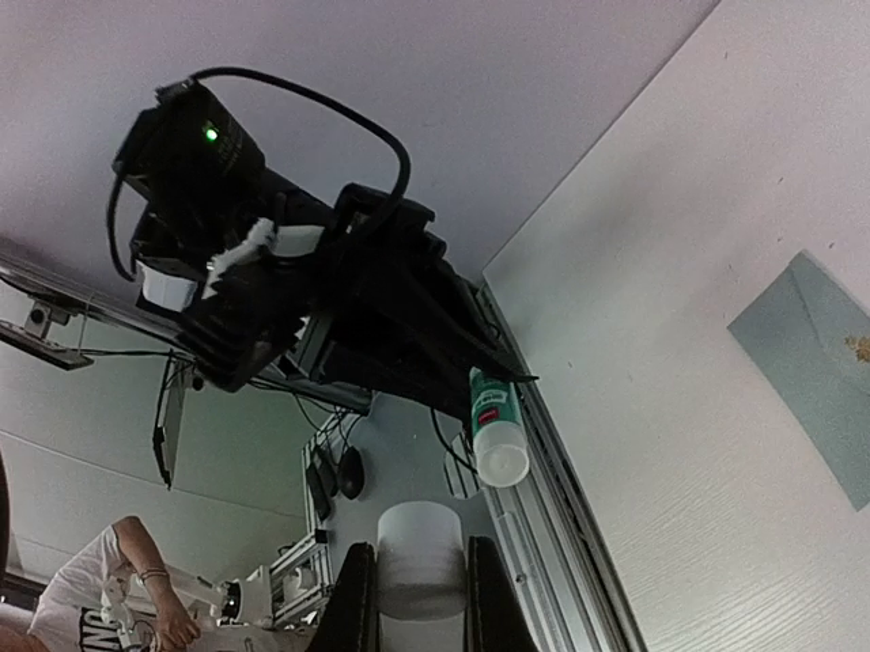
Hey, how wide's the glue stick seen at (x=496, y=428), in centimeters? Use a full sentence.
A grasp on the glue stick seen at (x=496, y=428) requires a jaw opening of about 1.9 centimeters.
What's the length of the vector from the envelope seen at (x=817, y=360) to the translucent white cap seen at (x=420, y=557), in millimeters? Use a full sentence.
Measured point to point, the envelope seen at (x=817, y=360) and the translucent white cap seen at (x=420, y=557) are 415 millimeters apart.
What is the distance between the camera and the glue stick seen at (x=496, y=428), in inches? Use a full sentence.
From the lens, the glue stick seen at (x=496, y=428) is about 6.2 inches away.
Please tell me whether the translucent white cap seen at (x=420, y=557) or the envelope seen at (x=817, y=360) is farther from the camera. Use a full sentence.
Ranking the translucent white cap seen at (x=420, y=557) and the envelope seen at (x=817, y=360) by depth, the farther comes out as the envelope.
